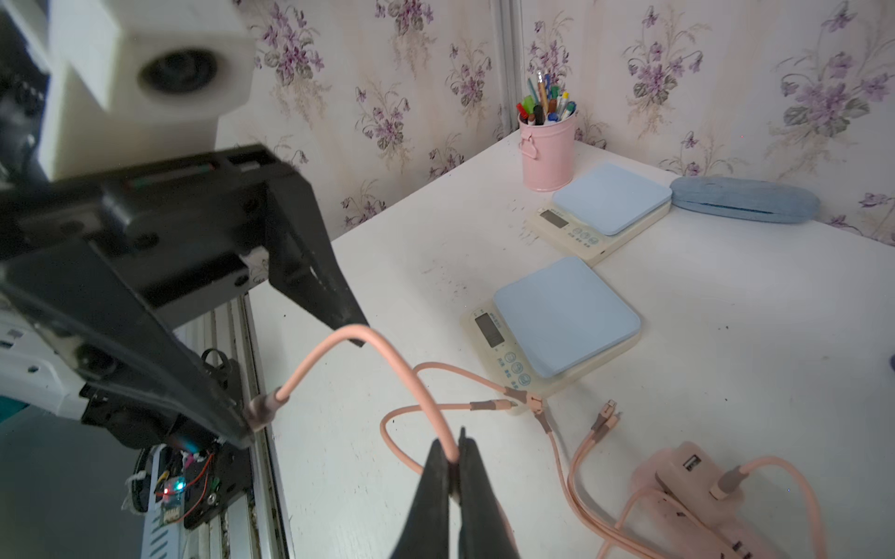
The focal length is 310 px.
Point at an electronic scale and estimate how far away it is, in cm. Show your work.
Location: (607, 206)
Edge pixels: (552, 244), (647, 178)
Size in pixels = √((647 - 552)² + (244 - 178)²) = 116 px
True size ≈ 17.8 cm
Depth = focal length · true size / size in pixels = 310 · 17.8 / 116 = 47.6 cm
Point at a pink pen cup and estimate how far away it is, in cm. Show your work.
Location: (548, 142)
Edge pixels: (547, 191), (548, 124)
Size in pixels = √((548 - 547)² + (191 - 124)²) = 67 px
True size ≈ 10.7 cm
Depth = focal length · true size / size in pixels = 310 · 10.7 / 67 = 49.5 cm
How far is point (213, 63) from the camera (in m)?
0.089
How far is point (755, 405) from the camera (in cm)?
29.2
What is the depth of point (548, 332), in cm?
35.2
